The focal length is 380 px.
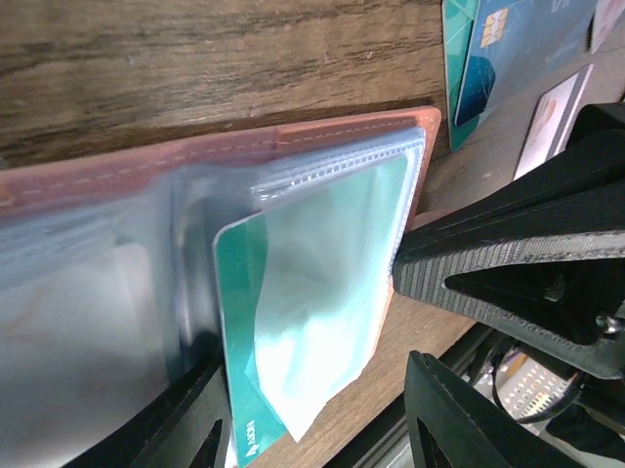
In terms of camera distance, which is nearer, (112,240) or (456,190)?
(112,240)

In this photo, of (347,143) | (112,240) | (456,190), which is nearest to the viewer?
(112,240)

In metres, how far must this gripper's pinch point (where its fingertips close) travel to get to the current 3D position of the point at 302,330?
0.013

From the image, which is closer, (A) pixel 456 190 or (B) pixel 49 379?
(B) pixel 49 379

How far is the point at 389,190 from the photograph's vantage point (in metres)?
0.098

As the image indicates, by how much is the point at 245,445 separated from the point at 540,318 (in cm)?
9.9

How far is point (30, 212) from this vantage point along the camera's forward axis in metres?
0.052

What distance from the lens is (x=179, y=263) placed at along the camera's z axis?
71 millimetres

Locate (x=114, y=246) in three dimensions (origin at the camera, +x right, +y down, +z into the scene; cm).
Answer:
(-3.2, 0.1, 6.1)

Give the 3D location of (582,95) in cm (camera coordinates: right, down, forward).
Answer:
(13.9, -7.5, 19.8)

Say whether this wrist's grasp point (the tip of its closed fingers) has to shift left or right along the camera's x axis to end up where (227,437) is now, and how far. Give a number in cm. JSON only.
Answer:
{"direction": "left", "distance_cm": 2.2}

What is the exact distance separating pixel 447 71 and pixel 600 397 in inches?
14.70

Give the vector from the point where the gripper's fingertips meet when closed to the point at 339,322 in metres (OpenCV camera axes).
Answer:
(0.006, -0.010, 0.018)

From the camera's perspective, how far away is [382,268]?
0.377 feet

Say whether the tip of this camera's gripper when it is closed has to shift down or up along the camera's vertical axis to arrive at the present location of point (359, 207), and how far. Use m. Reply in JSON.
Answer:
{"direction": "up", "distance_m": 0.042}

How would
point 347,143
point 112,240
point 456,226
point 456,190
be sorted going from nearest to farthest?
point 112,240 < point 347,143 < point 456,226 < point 456,190

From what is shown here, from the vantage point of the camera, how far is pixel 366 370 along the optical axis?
0.182m

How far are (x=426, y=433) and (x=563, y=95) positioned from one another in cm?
17.4

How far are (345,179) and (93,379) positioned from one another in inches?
2.49

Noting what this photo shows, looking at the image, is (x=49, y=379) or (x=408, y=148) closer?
(x=49, y=379)

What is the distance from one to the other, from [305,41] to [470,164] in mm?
98

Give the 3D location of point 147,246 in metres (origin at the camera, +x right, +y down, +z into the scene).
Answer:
(-0.029, 0.001, 0.065)

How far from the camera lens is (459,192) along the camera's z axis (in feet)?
0.501

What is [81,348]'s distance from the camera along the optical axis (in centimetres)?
6.5

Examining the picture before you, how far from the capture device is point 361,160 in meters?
0.086

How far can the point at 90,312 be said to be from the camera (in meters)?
0.063

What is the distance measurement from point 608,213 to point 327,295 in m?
0.075
